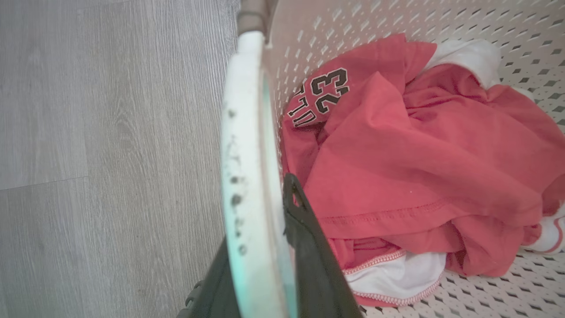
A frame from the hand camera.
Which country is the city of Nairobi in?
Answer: Nairobi is in Kenya.
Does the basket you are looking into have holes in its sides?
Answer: Yes, the basket's sides are perforated with many small holes.
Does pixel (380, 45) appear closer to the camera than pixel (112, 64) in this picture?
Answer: Yes.
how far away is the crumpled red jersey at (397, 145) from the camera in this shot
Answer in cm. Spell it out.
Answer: Twelve centimetres.
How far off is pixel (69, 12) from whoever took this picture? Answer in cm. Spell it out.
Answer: Thirty-eight centimetres.
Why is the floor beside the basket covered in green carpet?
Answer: The floor isn't green carpet; it's grey with a wood-grain look.
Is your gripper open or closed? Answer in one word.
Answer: Closed
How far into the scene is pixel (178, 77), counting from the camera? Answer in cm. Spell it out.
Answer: Thirty-eight centimetres.
